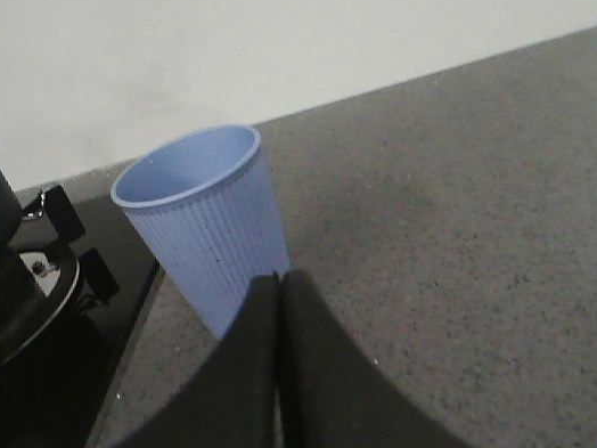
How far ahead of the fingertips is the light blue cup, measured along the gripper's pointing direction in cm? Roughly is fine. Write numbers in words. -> fourteen centimetres
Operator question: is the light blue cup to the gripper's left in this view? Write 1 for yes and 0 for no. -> 1
